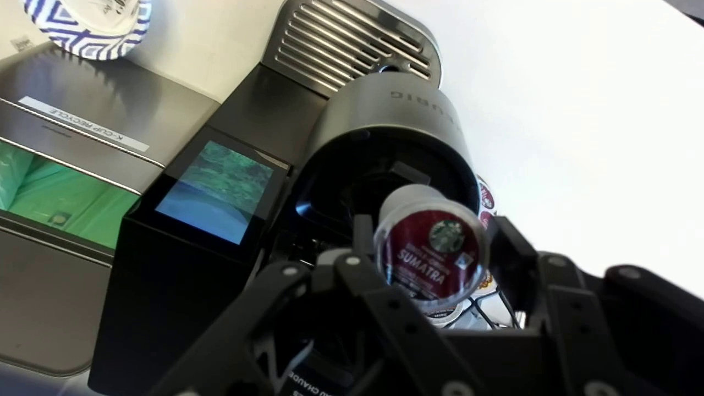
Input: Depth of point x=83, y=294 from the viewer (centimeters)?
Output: 40.0 cm.
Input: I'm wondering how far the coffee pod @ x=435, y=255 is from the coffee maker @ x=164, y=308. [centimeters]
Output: Looks like 21.2 cm.
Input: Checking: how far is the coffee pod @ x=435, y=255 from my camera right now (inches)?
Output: About 6.3 in.
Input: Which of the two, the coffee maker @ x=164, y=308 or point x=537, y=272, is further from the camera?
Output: I think the coffee maker @ x=164, y=308.
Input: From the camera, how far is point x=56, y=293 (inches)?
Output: 15.5 in from the camera.
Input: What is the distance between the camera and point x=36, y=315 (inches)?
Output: Depth: 15.0 in.
